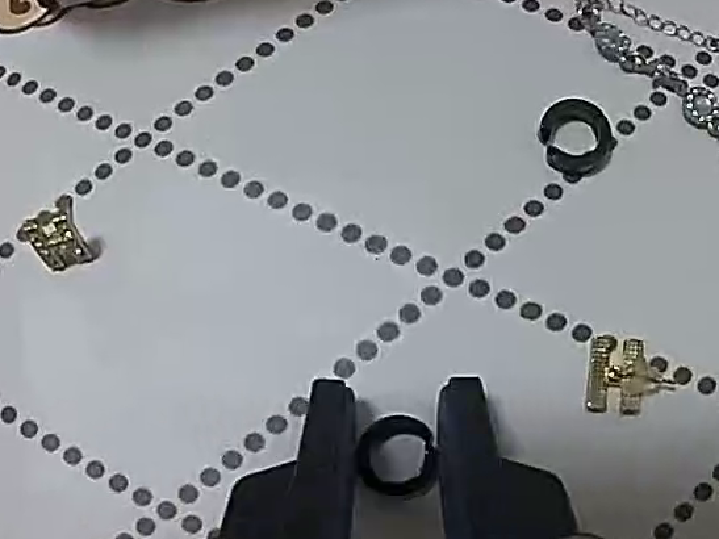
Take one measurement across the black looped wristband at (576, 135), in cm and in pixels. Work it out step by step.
Actual span ≈ 1.5 cm
Endpoints: (564, 100), (590, 174)
Span in pixels = √((590 − 564)² + (174 − 100)²) = 78 px
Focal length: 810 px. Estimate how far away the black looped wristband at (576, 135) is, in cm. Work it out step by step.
Depth = focal length × actual span / span in pixels = 810 × 1.5 / 78 = 15.6 cm
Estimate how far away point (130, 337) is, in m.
0.134
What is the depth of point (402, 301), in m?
0.136
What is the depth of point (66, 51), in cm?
15.5
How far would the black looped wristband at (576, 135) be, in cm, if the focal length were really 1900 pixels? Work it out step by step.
Depth = focal length × actual span / span in pixels = 1900 × 1.5 / 78 = 36.5 cm
